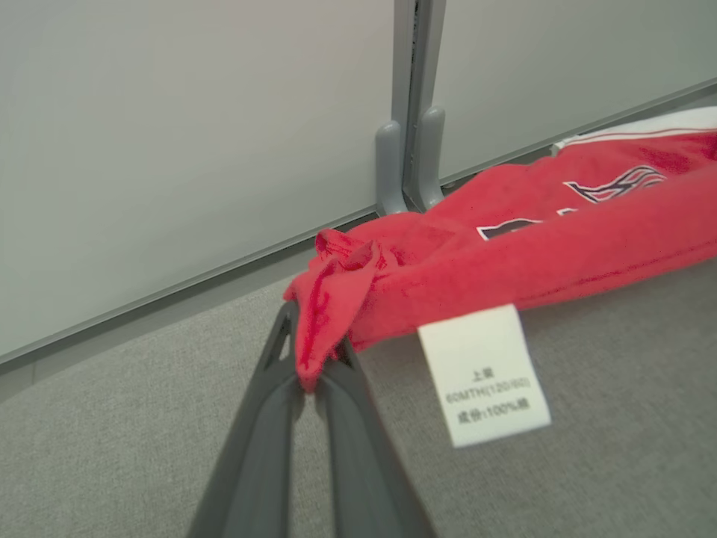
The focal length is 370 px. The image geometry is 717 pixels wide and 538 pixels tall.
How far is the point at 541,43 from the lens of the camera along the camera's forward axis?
0.52 m

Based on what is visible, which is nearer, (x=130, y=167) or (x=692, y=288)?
(x=692, y=288)

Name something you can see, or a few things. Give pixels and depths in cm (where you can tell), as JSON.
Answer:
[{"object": "white care label", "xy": [485, 376]}, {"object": "pale partition panels", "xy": [98, 149], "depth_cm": 37.4}]

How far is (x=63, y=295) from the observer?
0.51 meters

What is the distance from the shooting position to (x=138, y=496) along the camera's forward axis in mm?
201

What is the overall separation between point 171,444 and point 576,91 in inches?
29.33

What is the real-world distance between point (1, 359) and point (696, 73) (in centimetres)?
136.3

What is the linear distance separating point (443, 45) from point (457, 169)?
9.37 inches

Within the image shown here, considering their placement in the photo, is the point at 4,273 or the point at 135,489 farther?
the point at 4,273

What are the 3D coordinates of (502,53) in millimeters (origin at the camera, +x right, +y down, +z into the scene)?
(195, -292, 510)

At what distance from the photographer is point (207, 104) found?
391mm

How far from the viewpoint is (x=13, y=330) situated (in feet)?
1.69

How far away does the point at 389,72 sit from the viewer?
46.2cm

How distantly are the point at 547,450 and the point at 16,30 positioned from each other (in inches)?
19.57

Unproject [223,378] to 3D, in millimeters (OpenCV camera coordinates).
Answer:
(-92, 76, 244)

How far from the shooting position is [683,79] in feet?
2.36

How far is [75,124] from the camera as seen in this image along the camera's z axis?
0.34 m

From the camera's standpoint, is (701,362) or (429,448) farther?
(701,362)
